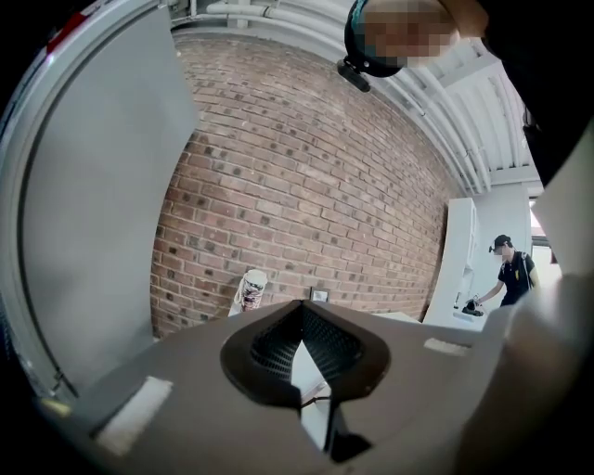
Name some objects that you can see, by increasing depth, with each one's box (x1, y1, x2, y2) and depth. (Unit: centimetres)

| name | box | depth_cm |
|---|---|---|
| white patterned paper cup | [235, 269, 267, 312] | 47.5 |
| small black picture frame | [310, 287, 329, 302] | 65.6 |

